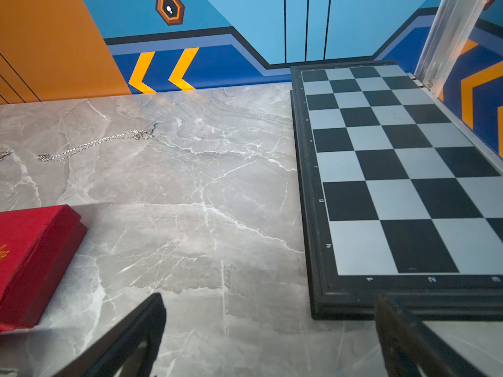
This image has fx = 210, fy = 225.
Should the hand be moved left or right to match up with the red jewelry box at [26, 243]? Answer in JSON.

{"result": "left"}

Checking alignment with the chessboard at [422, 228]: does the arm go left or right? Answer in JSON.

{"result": "right"}

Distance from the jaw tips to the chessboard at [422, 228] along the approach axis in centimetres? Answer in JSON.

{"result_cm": 5.5}

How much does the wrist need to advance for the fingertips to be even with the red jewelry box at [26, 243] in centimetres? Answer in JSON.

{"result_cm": 5.9}

